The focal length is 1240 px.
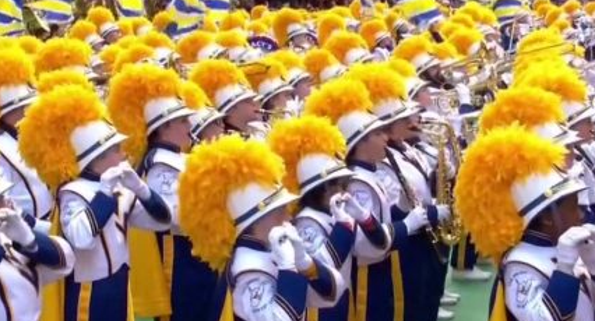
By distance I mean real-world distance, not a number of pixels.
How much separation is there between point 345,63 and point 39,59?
2.73 metres

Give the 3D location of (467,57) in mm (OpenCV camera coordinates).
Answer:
(1371, -829, 9998)

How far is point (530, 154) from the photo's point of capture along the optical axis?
4312 millimetres

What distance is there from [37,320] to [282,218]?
1.00m

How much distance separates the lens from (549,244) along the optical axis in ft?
14.4

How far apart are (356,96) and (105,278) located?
1514mm

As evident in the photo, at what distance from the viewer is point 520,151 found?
4.33 meters

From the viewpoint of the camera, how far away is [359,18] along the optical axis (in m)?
15.8

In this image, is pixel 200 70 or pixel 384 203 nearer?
pixel 384 203

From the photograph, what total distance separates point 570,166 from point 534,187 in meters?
0.96

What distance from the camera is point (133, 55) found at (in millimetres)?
8692

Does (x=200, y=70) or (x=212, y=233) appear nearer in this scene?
(x=212, y=233)

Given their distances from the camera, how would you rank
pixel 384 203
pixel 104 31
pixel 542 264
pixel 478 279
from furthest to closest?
pixel 104 31
pixel 478 279
pixel 384 203
pixel 542 264

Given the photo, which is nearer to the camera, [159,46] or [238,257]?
[238,257]

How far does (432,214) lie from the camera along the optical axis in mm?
5658

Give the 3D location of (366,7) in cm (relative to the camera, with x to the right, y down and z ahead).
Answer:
(110, -244, 1976)

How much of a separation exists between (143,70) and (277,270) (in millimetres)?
2291

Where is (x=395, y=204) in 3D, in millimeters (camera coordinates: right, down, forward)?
(469, 209, 5909)

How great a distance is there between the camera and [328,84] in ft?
20.1

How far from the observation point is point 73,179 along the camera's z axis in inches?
211

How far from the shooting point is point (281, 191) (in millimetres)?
4525

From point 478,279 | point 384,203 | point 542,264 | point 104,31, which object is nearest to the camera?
point 542,264

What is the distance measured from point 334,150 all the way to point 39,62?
3.94 meters
